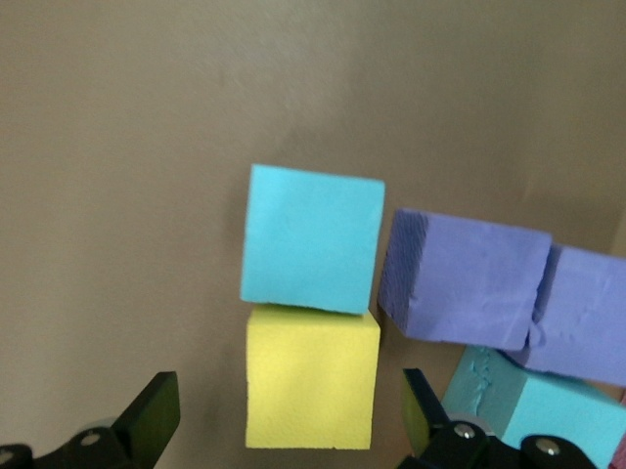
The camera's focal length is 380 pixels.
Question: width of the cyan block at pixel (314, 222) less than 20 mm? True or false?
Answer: False.

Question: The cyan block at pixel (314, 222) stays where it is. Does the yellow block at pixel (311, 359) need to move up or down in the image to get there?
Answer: up

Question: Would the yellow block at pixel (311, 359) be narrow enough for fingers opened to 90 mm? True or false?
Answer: True.

